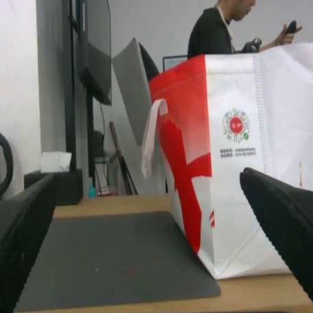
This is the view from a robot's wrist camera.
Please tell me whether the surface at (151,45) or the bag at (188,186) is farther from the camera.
The surface at (151,45)
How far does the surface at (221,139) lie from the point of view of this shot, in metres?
About 0.365 metres
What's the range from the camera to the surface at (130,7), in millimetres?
About 2719 millimetres
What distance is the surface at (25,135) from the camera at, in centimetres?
About 86.6 centimetres
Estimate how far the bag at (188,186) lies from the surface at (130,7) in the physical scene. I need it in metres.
About 2.748 metres
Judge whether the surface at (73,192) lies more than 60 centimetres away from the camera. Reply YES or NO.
YES
